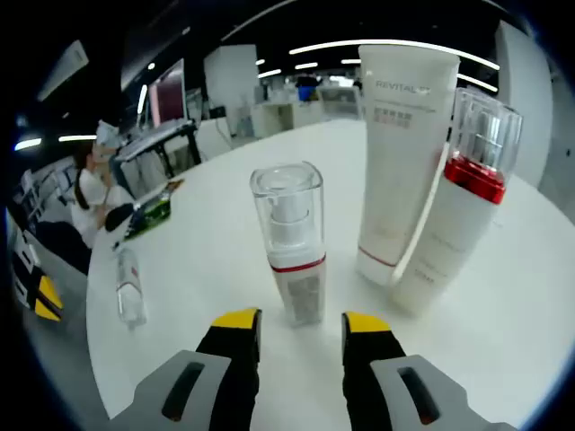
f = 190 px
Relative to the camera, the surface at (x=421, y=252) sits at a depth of 0.10 m.
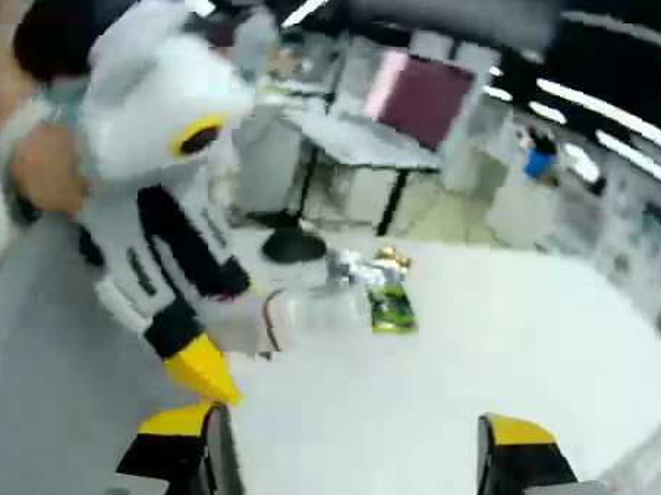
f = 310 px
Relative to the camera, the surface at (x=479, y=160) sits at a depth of 2.62 m.
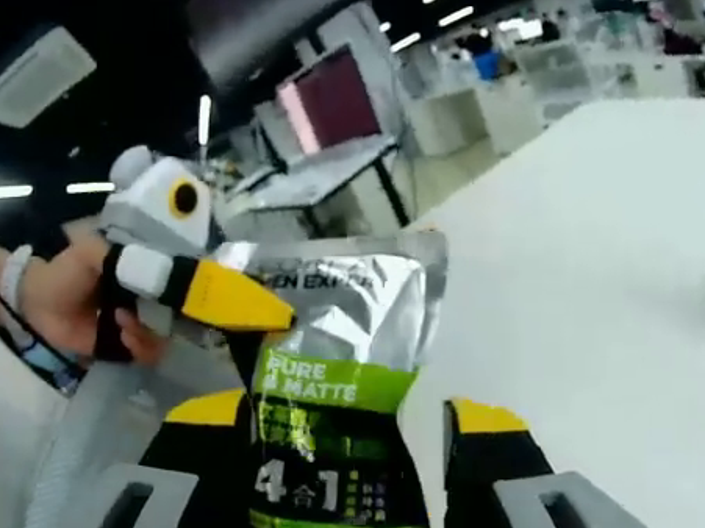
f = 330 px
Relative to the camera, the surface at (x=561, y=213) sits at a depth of 0.40 m.
